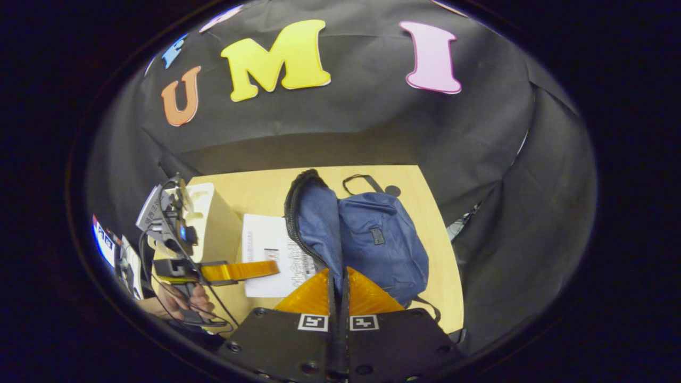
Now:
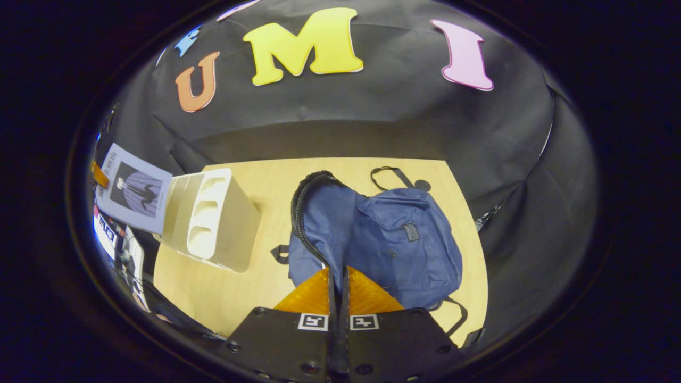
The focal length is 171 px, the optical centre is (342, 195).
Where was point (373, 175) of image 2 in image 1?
[346, 184]
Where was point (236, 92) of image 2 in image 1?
[217, 107]
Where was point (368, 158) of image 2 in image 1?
[341, 167]
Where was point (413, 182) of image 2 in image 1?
[383, 188]
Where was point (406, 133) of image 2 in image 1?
[375, 141]
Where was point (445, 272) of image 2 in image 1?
[409, 274]
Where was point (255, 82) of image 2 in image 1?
[233, 98]
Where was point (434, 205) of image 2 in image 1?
[401, 210]
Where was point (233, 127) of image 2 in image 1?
[216, 141]
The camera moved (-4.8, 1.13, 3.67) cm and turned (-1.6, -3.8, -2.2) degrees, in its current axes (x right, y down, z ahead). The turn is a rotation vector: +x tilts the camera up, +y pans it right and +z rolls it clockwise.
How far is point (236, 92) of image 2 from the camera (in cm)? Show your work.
Match in image 1: (217, 107)
Lens distortion: too large to triangulate
Depth: about 38.3 cm
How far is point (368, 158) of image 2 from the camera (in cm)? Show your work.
Match in image 1: (341, 167)
Lens distortion: too large to triangulate
Depth: about 57.6 cm
